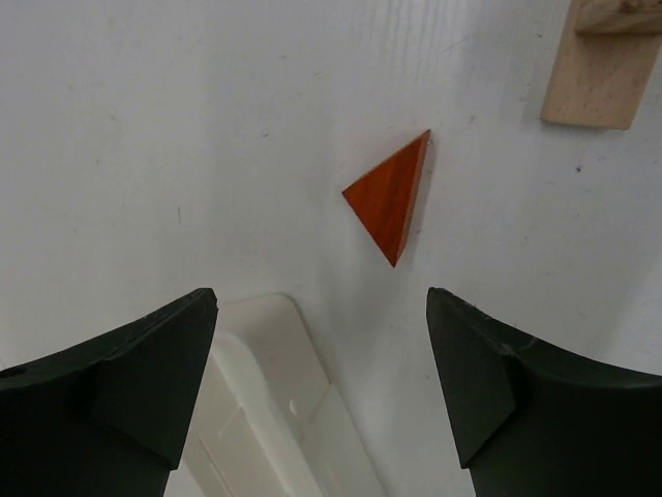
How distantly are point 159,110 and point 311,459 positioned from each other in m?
0.208

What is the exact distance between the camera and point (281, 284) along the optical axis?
24.5 cm

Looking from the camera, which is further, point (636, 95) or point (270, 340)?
point (270, 340)

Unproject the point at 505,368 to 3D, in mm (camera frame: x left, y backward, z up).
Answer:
(-35, -81, -23)

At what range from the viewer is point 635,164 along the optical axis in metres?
0.160

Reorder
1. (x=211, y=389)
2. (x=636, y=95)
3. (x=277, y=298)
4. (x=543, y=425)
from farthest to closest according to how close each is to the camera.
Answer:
(x=211, y=389) > (x=277, y=298) > (x=636, y=95) > (x=543, y=425)

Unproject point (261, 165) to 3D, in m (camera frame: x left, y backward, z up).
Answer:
(0.039, -0.218, 0.048)

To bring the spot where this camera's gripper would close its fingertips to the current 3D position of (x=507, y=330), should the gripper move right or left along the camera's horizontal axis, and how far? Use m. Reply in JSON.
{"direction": "right", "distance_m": 0.049}

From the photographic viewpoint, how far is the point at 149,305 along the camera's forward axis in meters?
0.294

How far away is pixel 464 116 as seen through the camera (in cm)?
17.4

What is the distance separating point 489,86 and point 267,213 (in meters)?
0.128

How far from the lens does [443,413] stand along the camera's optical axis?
24.2cm

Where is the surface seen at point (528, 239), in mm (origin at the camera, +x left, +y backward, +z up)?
(-89, -186, 7)

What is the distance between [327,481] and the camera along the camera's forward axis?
8.69 inches

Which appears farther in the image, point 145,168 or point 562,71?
point 145,168

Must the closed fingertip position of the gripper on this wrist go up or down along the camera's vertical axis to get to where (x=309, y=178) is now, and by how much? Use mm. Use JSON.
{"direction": "up", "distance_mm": 56}

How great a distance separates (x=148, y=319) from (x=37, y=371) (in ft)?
0.118

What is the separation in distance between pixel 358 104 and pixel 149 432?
0.508 feet

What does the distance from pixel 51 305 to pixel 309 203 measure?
264mm

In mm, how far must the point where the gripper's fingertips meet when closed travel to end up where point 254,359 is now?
62

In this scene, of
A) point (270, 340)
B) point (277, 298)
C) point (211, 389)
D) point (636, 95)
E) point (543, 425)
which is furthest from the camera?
point (211, 389)

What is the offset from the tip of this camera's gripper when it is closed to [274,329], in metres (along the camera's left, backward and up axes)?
(0.026, -0.066, -0.024)

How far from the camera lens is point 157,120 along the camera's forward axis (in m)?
0.228

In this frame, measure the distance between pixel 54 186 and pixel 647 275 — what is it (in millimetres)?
351

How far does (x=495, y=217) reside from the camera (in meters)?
0.187

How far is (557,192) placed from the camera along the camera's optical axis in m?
0.174

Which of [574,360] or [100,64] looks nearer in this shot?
[574,360]
